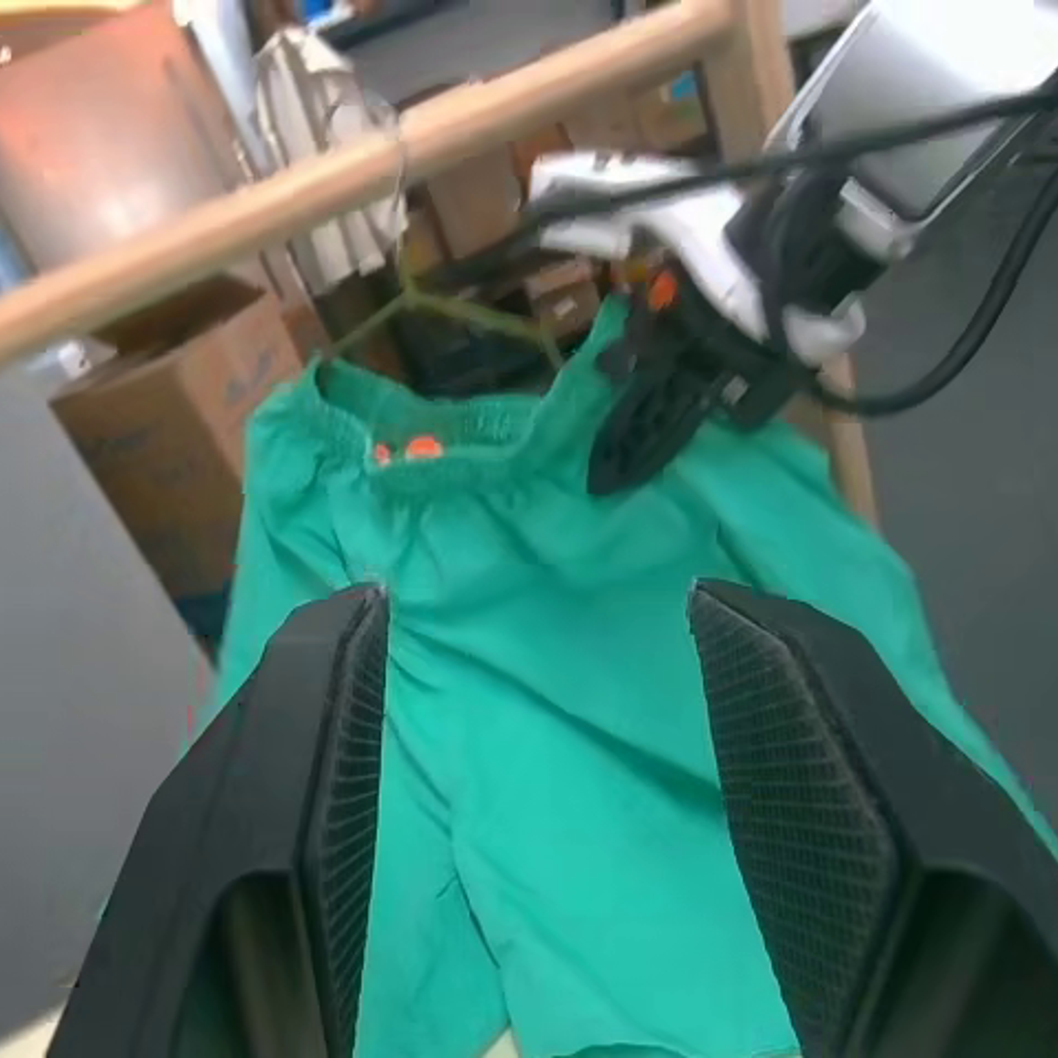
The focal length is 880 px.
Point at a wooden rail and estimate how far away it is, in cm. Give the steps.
Position in the image: (228, 221)
Endpoints: (230, 195), (255, 251)
Apparent size = √((255 − 230)² + (251 − 195)²) = 61 px
True size ≈ 2.2 cm
Distance from the camera = focal length × true size / apparent size = 880 × 2.2 / 61 = 31.7 cm
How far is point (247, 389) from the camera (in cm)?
98.7
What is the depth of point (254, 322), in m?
1.006
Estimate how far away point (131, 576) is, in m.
0.843
